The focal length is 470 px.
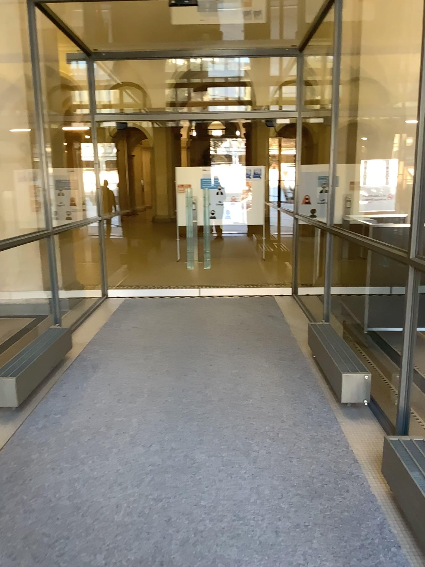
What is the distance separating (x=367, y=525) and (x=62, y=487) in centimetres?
153

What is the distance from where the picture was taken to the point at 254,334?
4895 millimetres

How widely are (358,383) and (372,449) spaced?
528mm

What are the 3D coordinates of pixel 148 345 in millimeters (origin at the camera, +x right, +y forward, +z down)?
(-619, 4590, 667)

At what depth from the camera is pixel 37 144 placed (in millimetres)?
4492

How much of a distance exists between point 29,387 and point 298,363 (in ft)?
7.26

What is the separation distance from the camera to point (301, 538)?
6.87ft

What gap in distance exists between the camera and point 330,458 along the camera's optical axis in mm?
2674

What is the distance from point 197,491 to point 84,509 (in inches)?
22.1

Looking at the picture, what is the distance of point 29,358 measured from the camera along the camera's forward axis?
3582 millimetres

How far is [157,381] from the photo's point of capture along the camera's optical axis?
12.4 feet

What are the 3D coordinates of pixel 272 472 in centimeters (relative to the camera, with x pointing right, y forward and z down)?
(33, 257, 106)

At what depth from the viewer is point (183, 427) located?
306cm

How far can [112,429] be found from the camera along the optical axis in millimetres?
3033

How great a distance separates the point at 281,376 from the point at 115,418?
4.58 feet

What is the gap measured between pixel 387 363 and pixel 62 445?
7.37 feet

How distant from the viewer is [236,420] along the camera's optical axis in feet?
10.3

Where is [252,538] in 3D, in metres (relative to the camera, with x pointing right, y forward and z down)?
(0.18, 2.10, 1.17)
